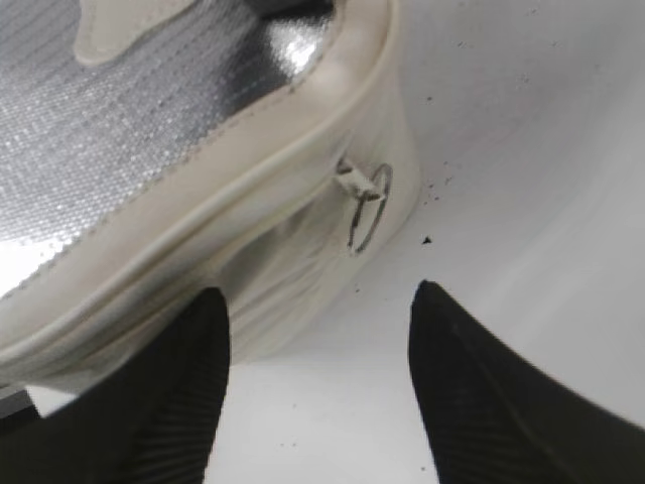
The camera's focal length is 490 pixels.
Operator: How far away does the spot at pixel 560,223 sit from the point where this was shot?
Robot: About 19.3 cm.
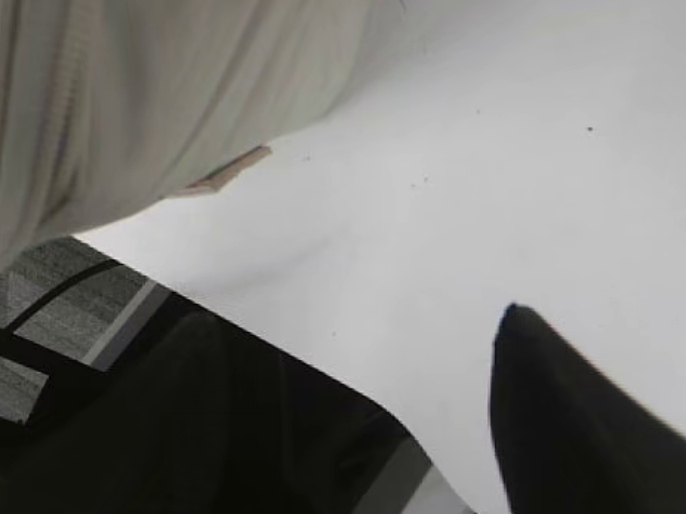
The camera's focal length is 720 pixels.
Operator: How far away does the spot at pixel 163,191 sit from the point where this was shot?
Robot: About 17.3 cm.
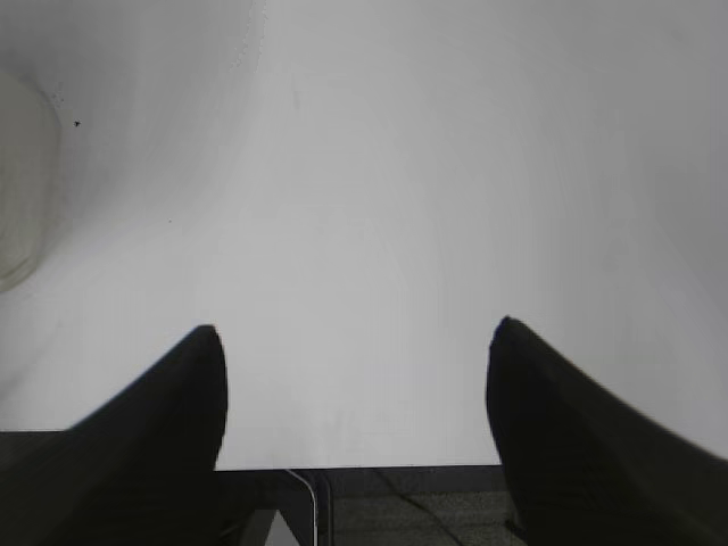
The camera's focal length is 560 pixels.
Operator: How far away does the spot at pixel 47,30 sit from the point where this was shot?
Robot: About 36.1 cm.
